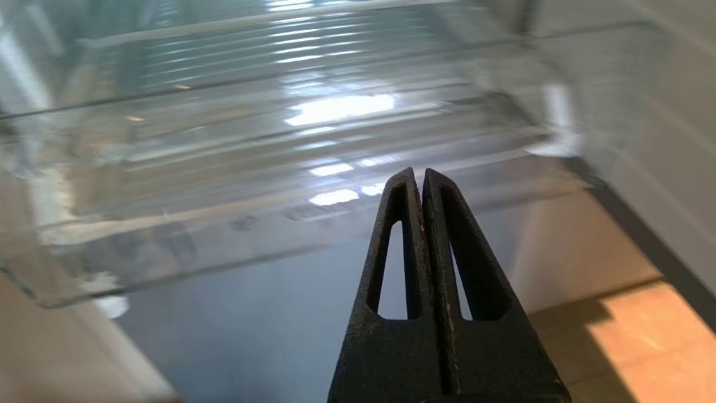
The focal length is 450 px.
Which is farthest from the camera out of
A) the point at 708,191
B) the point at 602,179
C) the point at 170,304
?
the point at 170,304

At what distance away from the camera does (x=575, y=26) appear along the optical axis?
0.408m

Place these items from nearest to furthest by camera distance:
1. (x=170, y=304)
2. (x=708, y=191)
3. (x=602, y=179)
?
(x=708, y=191), (x=602, y=179), (x=170, y=304)

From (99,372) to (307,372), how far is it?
37.6cm

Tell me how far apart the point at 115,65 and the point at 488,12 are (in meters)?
0.430

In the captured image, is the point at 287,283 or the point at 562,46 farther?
the point at 287,283

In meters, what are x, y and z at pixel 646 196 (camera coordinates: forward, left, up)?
(0.356, -0.238, 0.004)

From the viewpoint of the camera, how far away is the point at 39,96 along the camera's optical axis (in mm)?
466

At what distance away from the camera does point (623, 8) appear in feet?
1.121

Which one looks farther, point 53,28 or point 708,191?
point 53,28

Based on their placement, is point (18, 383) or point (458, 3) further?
point (18, 383)

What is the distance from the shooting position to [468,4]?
0.549 meters

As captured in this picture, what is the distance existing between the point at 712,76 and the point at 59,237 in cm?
47.1

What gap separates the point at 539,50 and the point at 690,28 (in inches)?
7.70

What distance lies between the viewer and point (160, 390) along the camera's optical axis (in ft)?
3.050

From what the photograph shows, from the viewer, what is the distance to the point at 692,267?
324 mm

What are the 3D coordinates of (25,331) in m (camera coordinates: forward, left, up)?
(0.721, 0.515, -0.201)

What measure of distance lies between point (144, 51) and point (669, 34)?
498 mm

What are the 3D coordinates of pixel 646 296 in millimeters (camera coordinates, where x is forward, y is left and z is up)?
(1310, -873, -287)

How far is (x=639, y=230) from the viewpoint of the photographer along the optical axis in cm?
36.9

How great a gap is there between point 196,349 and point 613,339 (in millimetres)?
1100

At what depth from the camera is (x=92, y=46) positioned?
48.7 centimetres

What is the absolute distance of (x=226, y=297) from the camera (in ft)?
2.162
